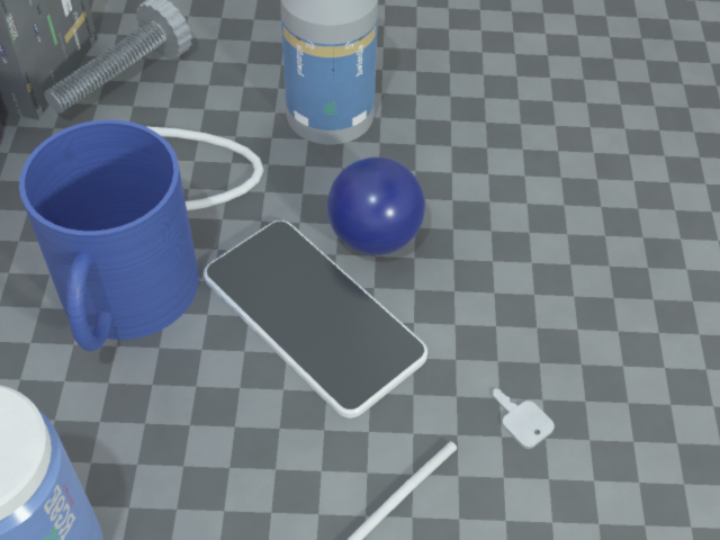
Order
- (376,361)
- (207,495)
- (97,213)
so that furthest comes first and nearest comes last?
(97,213), (376,361), (207,495)

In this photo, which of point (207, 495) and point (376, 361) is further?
point (376, 361)

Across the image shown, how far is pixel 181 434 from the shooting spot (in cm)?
61.7

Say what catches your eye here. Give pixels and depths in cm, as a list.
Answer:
- ball [376, 206]: 65.3 cm
- key [524, 421]: 62.3 cm
- mug [124, 260]: 59.5 cm
- phone [316, 317]: 66.1 cm

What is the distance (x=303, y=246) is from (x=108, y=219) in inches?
5.24

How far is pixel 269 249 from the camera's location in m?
0.69

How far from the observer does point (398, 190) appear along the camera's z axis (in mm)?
657

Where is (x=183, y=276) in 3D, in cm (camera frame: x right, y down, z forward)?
(-11.2, 0.4, 64.9)

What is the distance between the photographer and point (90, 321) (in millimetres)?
646

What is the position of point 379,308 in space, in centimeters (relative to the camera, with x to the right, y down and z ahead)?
(1.3, 2.6, 66.6)

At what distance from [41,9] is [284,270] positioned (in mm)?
265

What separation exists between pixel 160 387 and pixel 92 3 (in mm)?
384

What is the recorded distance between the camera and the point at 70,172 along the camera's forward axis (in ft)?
2.11

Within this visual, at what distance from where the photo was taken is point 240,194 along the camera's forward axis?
0.73m

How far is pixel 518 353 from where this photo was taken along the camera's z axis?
65.6 cm

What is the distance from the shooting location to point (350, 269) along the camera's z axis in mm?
695

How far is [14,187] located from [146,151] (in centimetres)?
15.0
